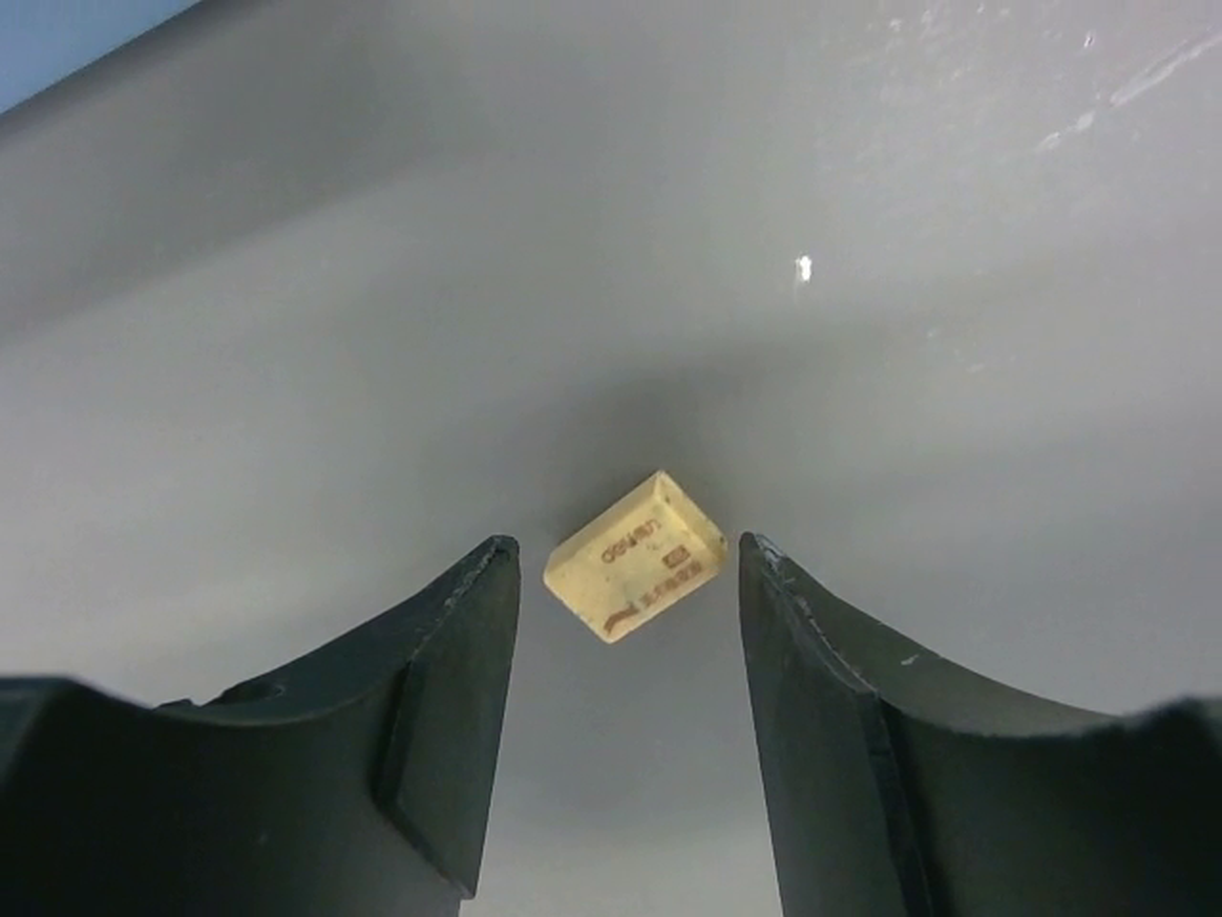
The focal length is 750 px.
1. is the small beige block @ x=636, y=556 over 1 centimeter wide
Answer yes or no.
yes
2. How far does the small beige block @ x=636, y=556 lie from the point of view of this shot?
15 centimeters
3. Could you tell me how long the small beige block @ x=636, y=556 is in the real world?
3 centimeters
